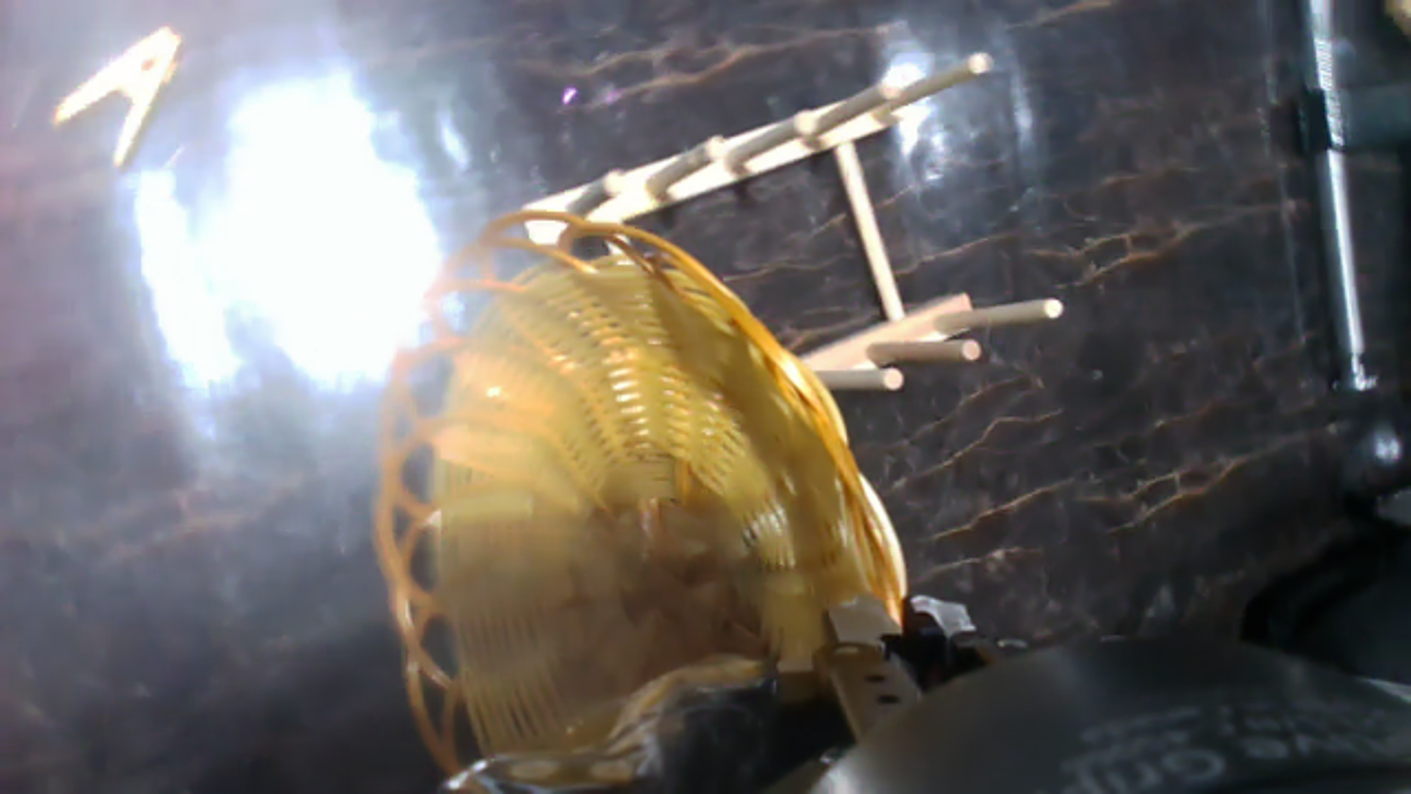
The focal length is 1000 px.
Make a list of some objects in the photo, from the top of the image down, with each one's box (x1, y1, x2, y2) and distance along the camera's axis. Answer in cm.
metal rod: [1303, 0, 1376, 393], 62.6 cm
wooden peg rack: [527, 53, 1063, 390], 51.9 cm
metal rod: [725, 112, 818, 174], 42.1 cm
metal rod: [646, 137, 725, 198], 45.4 cm
metal rod: [833, 141, 906, 322], 53.3 cm
metal rod: [567, 170, 626, 218], 47.2 cm

